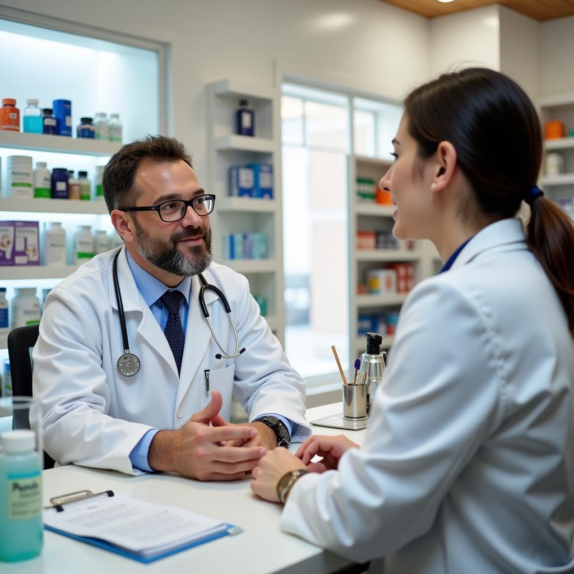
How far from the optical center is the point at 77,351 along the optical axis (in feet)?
5.51

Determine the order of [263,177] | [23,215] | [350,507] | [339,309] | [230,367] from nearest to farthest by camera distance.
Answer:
[350,507] < [230,367] < [23,215] < [263,177] < [339,309]

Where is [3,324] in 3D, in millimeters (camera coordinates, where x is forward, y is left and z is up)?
(2893, 1199, -160)

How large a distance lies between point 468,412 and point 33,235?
2.45 metres

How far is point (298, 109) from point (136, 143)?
2.55 m

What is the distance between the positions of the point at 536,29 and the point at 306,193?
7.66ft

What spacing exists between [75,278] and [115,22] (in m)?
1.88

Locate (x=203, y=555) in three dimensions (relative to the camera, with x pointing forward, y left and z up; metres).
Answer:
(1.03, 0.12, -0.40)

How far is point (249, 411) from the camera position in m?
1.96

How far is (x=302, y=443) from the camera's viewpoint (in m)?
1.66

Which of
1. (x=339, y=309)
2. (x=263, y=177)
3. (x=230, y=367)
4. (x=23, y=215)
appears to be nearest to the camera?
(x=230, y=367)

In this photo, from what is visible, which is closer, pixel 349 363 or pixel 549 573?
pixel 549 573

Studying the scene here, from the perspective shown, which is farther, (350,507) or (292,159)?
(292,159)

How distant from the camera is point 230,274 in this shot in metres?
2.18

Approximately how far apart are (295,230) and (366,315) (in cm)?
91

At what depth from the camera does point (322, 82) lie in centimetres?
434

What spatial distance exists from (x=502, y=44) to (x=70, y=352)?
4.16 metres

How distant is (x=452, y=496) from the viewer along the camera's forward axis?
41.7 inches

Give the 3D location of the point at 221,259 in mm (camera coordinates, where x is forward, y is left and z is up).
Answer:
(3699, 353, 150)

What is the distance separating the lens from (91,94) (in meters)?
3.51

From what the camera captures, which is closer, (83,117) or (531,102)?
(531,102)

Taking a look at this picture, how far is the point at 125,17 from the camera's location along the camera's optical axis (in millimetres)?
3312

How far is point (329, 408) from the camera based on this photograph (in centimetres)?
209
